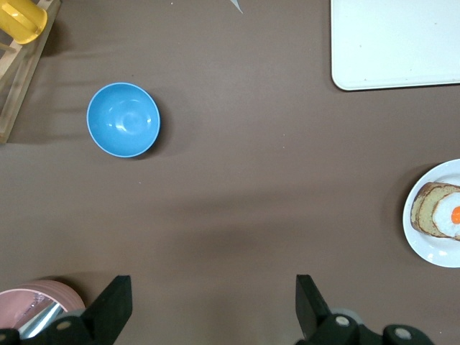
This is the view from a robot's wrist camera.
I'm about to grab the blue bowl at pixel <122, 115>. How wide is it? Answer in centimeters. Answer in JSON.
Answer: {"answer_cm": 13.1}
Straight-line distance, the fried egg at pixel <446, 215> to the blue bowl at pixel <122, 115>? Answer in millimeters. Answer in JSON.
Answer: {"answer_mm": 664}
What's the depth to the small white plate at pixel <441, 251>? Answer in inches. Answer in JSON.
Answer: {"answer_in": 22.2}
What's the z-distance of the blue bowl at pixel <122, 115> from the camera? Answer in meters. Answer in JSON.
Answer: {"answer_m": 0.544}
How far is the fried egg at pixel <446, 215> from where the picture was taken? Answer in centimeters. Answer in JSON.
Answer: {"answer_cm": 53.9}
